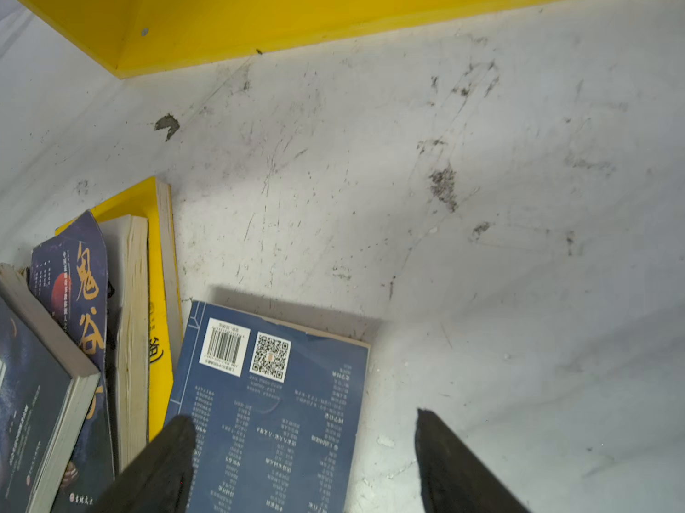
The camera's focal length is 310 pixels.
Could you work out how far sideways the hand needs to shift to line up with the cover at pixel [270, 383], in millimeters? Maybe 17 mm left.
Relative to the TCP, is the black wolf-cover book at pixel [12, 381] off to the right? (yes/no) No.
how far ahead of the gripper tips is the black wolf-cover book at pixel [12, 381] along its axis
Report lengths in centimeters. 12.4 cm forward.
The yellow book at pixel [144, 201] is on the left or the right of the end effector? It's left for the yellow book at pixel [144, 201].
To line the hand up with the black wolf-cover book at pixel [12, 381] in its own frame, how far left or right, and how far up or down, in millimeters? The gripper should go 234 mm left and 117 mm down.
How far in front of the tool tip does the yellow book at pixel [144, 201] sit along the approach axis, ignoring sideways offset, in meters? Estimated 0.199 m.
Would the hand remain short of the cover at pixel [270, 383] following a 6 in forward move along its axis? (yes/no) No.
